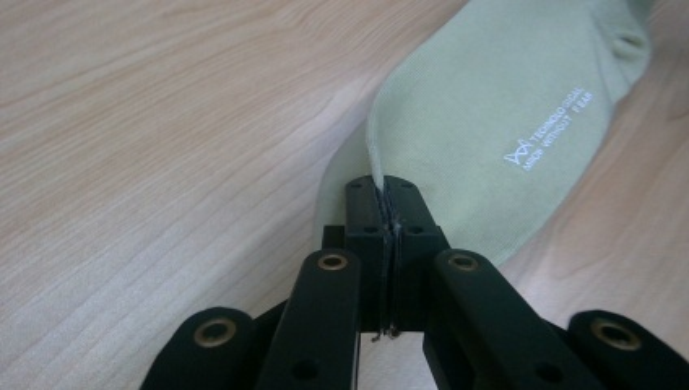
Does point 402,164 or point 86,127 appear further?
point 86,127

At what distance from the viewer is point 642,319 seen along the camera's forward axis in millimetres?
146

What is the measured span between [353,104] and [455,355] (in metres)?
0.133

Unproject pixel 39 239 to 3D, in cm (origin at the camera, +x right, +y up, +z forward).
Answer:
(-11.8, -1.7, 13.5)

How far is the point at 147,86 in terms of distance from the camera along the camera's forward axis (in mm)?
168

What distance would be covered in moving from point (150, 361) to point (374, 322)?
0.296ft

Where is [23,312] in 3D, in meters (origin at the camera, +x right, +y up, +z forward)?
(-0.115, -0.042, 0.125)

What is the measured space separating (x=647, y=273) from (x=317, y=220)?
14.8 centimetres

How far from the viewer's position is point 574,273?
15.2 cm

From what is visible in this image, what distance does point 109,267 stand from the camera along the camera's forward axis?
0.440 feet

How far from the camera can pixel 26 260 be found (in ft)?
0.433

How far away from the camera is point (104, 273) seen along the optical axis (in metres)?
0.133

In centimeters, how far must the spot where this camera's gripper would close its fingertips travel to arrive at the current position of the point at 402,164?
3.0

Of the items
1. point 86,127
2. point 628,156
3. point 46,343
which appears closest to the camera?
point 46,343

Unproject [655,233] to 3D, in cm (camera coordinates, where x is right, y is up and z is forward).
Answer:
(14.6, -1.8, 16.4)

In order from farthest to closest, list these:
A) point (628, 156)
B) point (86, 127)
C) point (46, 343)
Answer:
point (628, 156) > point (86, 127) > point (46, 343)

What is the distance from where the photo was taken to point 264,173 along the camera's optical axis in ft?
0.512

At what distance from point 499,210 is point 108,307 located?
15.0 cm

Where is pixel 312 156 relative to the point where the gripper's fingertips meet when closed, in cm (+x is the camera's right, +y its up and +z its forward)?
(-2.4, 2.5, 4.8)

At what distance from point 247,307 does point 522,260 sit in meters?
0.116

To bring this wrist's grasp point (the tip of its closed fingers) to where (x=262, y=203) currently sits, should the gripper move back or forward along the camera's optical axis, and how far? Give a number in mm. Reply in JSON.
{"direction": "forward", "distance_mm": 37}

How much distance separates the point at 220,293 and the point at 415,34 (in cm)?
16.9

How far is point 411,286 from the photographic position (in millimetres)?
82

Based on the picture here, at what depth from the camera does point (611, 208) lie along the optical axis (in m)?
0.167

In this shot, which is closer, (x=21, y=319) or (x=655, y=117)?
(x=21, y=319)

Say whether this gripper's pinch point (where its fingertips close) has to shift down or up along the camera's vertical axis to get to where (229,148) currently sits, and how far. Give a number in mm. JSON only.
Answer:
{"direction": "up", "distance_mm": 29}

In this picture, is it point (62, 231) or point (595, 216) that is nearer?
point (62, 231)
